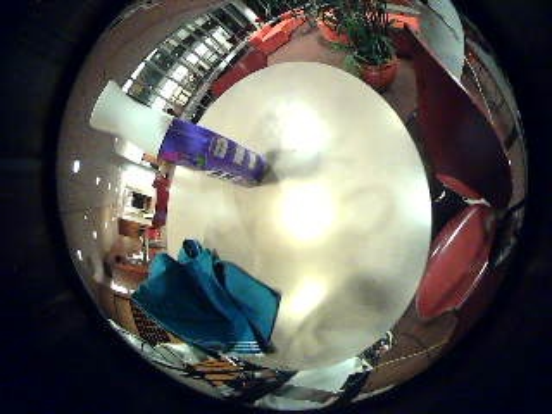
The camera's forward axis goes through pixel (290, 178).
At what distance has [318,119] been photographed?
0.19m

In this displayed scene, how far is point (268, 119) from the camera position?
0.25 m

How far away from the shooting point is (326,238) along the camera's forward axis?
135 millimetres

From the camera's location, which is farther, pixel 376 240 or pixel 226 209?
pixel 226 209

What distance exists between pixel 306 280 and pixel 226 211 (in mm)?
187

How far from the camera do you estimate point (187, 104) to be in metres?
3.27

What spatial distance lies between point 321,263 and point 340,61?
7.069 ft

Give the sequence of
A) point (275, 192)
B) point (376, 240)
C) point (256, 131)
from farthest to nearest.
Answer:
1. point (256, 131)
2. point (275, 192)
3. point (376, 240)

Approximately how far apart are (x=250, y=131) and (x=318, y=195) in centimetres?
20.5

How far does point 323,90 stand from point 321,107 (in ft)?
0.14

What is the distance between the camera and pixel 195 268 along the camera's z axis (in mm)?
191

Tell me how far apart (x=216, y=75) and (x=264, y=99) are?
5616 mm

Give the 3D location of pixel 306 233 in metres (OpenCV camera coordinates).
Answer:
(0.016, 0.075, 0.149)

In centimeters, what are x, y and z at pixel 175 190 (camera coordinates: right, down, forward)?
(-55.8, 8.8, 46.8)

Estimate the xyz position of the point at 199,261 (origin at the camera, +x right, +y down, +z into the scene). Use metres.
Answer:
(-0.204, 0.194, 0.203)

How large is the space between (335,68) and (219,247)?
0.43m

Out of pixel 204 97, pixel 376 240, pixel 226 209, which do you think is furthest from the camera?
pixel 204 97

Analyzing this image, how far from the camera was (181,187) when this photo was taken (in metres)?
0.41

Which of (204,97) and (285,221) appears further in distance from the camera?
(204,97)

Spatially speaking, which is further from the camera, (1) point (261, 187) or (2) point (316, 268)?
(1) point (261, 187)

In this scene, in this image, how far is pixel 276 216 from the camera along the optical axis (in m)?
0.17

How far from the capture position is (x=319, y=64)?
0.24 m

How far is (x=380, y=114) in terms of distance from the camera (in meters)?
0.15
